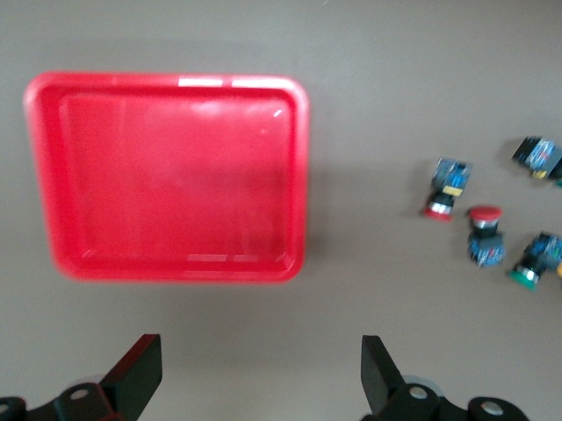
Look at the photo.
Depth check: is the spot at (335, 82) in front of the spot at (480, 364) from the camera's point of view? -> Yes.
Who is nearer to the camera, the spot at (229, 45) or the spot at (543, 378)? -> The spot at (229, 45).
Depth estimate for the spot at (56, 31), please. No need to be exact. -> 40 cm.
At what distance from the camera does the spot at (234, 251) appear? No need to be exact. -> 48 cm.
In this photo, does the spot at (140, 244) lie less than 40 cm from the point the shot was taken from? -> No.
